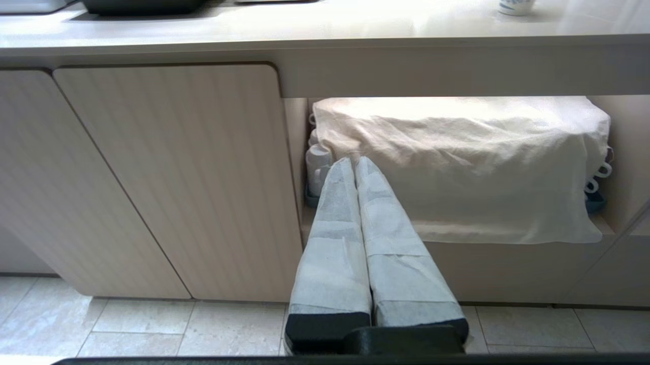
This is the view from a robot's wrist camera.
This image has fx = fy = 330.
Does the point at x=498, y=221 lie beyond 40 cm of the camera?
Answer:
Yes
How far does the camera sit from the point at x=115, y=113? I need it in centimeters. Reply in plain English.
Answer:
Close to 63.5 cm.
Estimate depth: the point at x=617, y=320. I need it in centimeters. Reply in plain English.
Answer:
Depth: 108.3 cm.
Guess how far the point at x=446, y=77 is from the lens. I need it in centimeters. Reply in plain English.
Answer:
I'd say 56.9 cm.
